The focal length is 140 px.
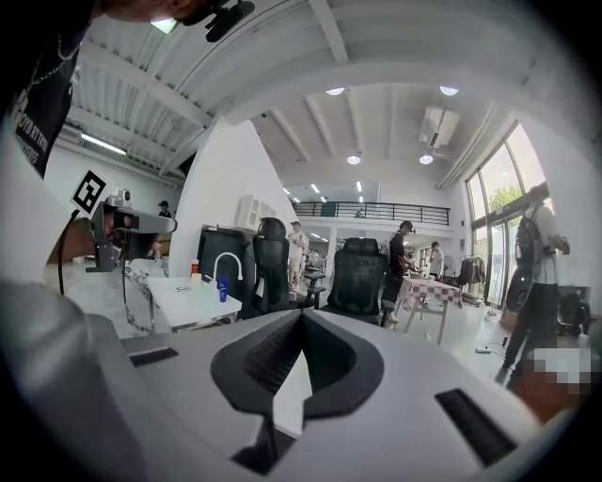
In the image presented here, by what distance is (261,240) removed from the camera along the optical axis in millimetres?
1178

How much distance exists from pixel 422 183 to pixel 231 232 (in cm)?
791.3

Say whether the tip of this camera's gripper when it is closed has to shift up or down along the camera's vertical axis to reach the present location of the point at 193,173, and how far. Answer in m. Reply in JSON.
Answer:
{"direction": "up", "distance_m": 0.750}

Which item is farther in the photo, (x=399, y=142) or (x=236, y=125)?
(x=399, y=142)

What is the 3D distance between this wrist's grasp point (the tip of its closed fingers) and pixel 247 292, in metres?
1.563

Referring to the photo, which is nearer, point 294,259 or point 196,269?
point 196,269

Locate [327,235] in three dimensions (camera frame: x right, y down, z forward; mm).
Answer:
(1348, -203, 7636)

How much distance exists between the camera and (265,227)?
113.8 centimetres

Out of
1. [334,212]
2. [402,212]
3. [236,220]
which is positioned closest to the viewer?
[236,220]

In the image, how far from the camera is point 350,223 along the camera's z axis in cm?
651.8

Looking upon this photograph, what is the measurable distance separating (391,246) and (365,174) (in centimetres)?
613.4

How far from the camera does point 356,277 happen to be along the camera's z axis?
1299 millimetres

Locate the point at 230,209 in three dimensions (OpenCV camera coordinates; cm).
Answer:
(-144.8, -60.5, 264.1)

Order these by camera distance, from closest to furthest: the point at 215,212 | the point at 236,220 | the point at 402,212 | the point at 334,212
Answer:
the point at 215,212 < the point at 236,220 < the point at 402,212 < the point at 334,212

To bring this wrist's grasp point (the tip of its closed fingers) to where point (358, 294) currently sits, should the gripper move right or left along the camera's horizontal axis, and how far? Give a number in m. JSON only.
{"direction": "right", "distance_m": 0.535}

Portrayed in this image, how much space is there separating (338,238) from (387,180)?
394.8 cm

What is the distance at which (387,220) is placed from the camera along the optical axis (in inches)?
226.24

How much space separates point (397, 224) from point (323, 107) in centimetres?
574.5

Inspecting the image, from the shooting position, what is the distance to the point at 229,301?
0.921m

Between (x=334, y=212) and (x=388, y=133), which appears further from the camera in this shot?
(x=334, y=212)

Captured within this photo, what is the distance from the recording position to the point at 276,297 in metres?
1.119

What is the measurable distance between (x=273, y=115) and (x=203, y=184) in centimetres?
547.0

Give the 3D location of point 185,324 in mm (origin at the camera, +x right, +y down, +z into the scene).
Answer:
(-619, 448, 555)

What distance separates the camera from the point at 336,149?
6.459 metres

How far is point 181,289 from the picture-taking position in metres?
0.908

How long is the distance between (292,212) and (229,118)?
12.708ft

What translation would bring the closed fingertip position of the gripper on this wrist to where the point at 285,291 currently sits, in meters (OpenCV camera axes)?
(-0.136, 0.368, 1.002)
